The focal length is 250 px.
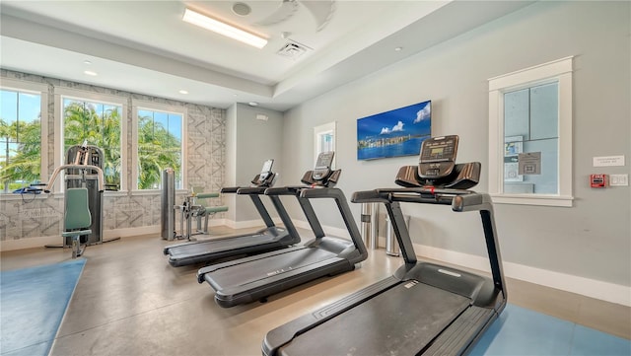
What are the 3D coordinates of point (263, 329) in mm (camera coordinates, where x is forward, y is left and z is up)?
(2035, 427, -1254)

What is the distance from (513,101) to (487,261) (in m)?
2.19

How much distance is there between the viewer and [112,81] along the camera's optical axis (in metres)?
4.99

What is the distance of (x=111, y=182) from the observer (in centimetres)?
538

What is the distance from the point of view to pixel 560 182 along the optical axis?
2770 millimetres

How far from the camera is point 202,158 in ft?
21.5

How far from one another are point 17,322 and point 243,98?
16.8 ft

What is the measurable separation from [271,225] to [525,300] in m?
3.79

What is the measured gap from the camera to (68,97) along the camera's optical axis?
16.2ft

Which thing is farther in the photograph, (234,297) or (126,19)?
(126,19)

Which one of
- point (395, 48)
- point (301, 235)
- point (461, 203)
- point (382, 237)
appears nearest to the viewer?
point (461, 203)

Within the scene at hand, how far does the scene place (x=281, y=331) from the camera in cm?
168

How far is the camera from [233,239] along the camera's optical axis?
442 centimetres

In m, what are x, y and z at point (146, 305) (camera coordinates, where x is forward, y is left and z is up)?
(2.43, 1.66, -1.25)

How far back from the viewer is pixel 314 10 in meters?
3.43

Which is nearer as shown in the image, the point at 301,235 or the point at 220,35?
the point at 220,35

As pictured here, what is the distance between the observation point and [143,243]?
4.82 meters

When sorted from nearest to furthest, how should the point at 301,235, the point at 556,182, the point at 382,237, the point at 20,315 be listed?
the point at 20,315, the point at 556,182, the point at 382,237, the point at 301,235

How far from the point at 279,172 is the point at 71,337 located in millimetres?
5631

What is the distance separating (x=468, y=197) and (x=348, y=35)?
3.42m

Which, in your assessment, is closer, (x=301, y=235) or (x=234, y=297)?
(x=234, y=297)

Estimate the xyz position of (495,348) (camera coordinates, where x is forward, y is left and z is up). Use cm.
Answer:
(178, -130, -123)

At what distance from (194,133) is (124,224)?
103 inches
